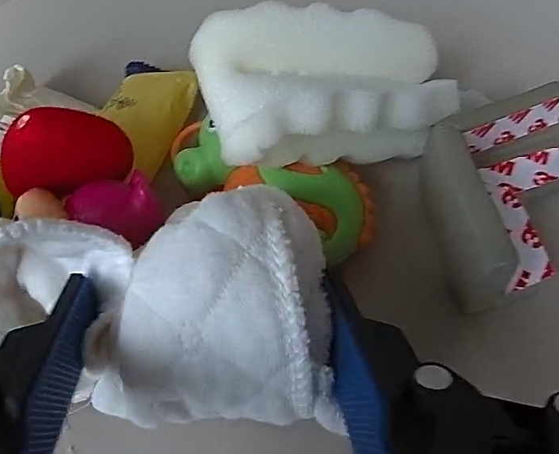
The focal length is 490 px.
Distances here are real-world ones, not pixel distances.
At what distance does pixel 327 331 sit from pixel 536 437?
0.165 feet

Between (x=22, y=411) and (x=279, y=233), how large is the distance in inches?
2.43

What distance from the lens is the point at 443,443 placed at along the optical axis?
6.7cm

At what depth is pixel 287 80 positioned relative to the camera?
131mm

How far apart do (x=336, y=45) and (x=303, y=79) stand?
0.075 feet

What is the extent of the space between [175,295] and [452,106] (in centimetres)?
10.8

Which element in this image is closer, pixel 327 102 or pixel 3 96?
pixel 327 102

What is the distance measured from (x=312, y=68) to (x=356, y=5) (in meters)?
0.127

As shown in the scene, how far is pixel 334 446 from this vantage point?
12.9 cm

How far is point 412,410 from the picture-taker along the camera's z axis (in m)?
0.076

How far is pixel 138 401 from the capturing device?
0.102 m

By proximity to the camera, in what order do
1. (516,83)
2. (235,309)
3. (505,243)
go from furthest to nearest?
(516,83)
(505,243)
(235,309)

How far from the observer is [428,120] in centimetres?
14.5

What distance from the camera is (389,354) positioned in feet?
0.290

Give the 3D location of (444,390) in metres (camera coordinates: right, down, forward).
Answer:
(0.029, 0.028, 0.078)

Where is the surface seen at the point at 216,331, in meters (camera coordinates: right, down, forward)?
(-0.012, 0.021, 0.096)

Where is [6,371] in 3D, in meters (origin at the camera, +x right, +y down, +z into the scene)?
(-0.047, 0.027, 0.075)

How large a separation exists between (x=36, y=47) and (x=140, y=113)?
154 millimetres

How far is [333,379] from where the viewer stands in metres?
0.101

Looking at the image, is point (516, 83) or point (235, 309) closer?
point (235, 309)

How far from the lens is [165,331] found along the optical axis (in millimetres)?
97

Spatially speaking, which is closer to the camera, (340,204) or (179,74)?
(340,204)

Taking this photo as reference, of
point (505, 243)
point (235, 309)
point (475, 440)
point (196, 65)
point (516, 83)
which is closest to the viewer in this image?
point (475, 440)
